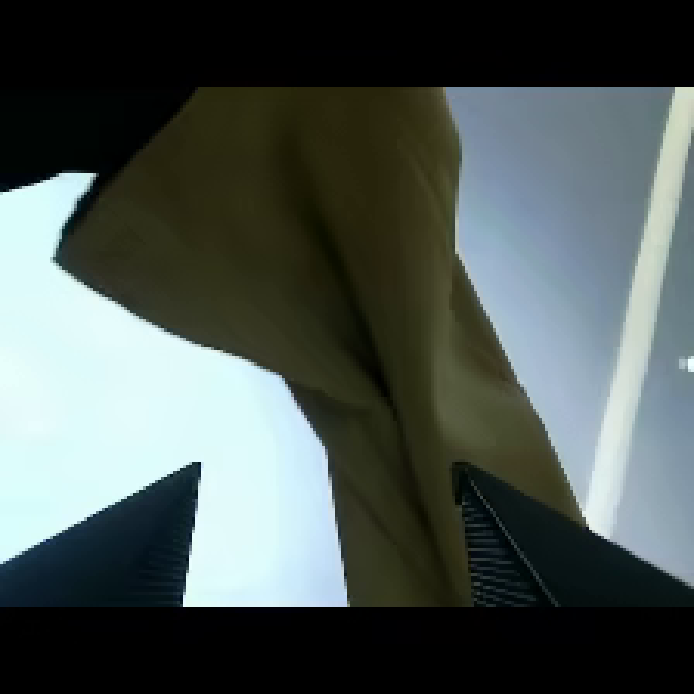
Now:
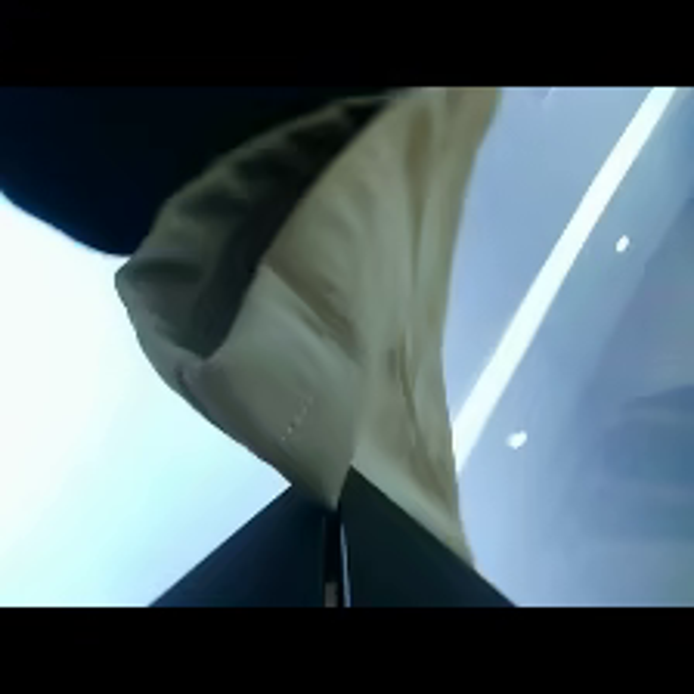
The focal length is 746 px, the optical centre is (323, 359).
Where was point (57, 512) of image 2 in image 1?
[90, 439]
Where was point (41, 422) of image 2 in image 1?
[50, 362]
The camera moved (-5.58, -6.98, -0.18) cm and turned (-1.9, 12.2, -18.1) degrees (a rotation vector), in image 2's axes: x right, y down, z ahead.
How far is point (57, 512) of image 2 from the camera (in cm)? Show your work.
Same point in image 1: (90, 439)
Lens distortion: small
Without the rotation = (90, 439) rotated by (1.9, -12.2, 18.1) degrees = (-108, 311)
Shift in y = 311 − 512 = -201 px
Pixels from centre = 311 − 359 = -48 px
Depth = (focal length × move down − pixels from centre × move ahead) ÷ shift = (746 × (-6.98) − (-48) × (-0.18)) ÷ (-201) = (-5207.08 − 8.64) ÷ (-201) = -5215.72 ÷ (-201) = 25.9 cm
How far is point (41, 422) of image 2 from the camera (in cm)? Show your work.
Same point in image 1: (50, 362)
Lens distortion: small
Without the rotation = (50, 362) rotated by (1.9, -12.2, 18.1) degrees = (-128, 215)
Shift in y = 215 − 422 = -207 px
Pixels from centre = 215 − 359 = -144 px
Depth = (focal length × move down − pixels from centre × move ahead) ÷ shift = (746 × (-6.98) − (-144) × (-0.18)) ÷ (-207) = (-5207.08 − 25.92) ÷ (-207) = -5233 ÷ (-207) = 25.3 cm
